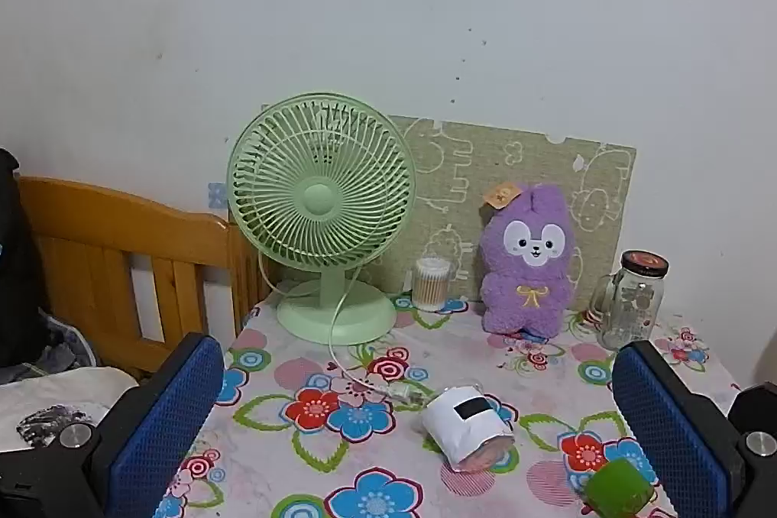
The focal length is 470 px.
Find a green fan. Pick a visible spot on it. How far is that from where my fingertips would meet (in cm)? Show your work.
Where the fingertips would meet: at (413, 322), depth ~ 13.1 cm
Green fan: at (318, 173), depth ~ 50.3 cm
Forward = object depth - fingertip depth = 50.3 - 13.1 = 37.2 cm
Right of the fingertips ~ -10.3 cm
Down from the fingertips ~ -6.4 cm
Total distance = sqrt(forward**2 + right**2 + down**2) = sqrt(37.2**2 + (-10.3)**2 + (-6.4)**2) = 39.1 cm
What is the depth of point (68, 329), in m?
0.765
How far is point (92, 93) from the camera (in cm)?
70.0
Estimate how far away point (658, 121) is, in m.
0.679
